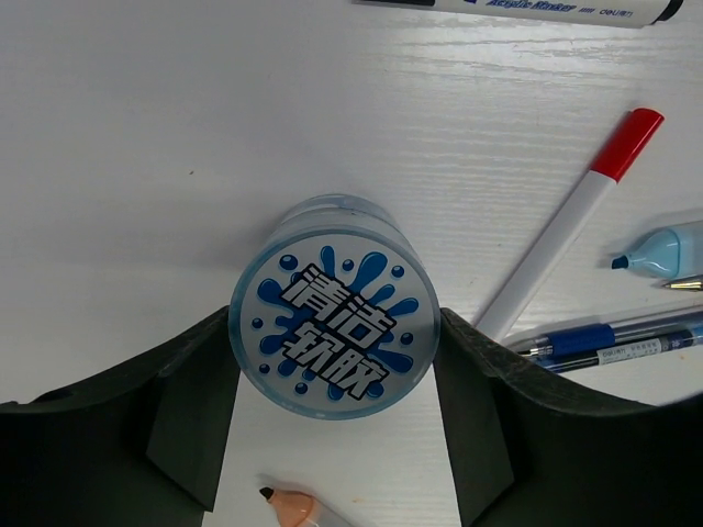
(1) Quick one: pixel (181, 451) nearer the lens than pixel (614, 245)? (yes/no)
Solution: yes
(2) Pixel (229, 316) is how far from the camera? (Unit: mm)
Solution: 123 mm
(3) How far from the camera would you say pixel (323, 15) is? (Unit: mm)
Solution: 166 mm
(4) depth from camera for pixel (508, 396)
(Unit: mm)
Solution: 75 mm
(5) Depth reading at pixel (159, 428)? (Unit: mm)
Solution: 82 mm
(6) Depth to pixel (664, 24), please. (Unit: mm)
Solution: 169 mm
